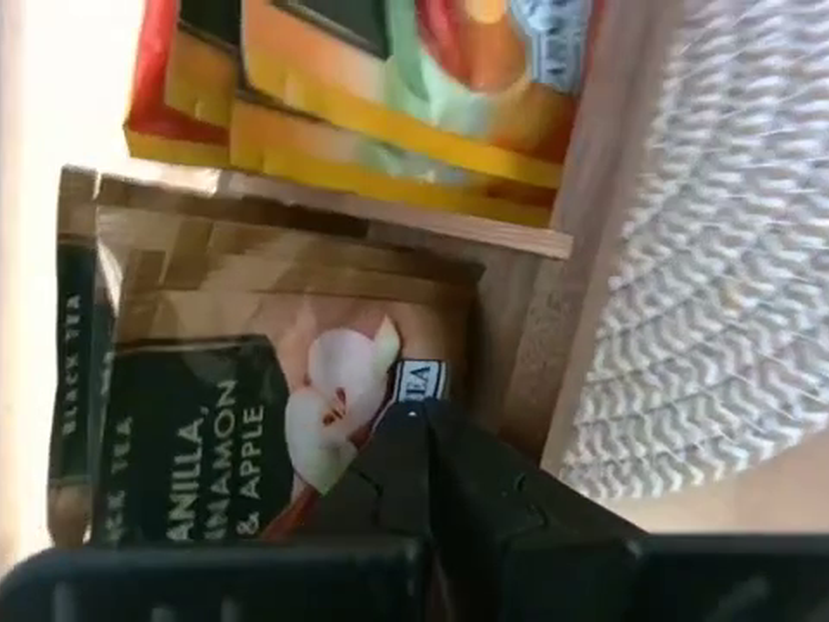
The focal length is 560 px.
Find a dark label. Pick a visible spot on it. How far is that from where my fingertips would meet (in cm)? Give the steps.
Where the fingertips would meet: pixel (415, 414), depth ≈ 11.0 cm
Dark label: pixel (196, 484), depth ≈ 8.8 cm
Forward = object depth - fingertip depth = 8.8 - 11.0 = -2.2 cm
Right of the fingertips ≈ -3.6 cm
Down from the fingertips ≈ 0.7 cm
Straight-line distance = sqrt(forward^2 + right^2 + down^2) = sqrt((-2.2)^2 + (-3.6)^2 + 0.7^2) = 4.3 cm
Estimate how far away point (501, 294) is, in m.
0.10
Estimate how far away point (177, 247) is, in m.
0.08
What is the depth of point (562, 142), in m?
0.10
